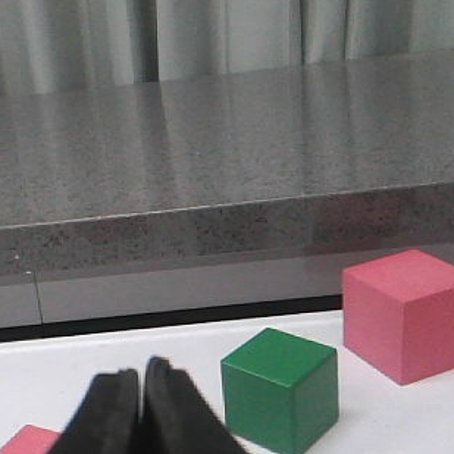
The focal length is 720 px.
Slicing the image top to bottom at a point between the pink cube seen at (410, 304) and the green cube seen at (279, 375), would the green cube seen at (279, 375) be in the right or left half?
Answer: left
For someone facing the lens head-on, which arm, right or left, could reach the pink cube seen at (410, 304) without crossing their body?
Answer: left
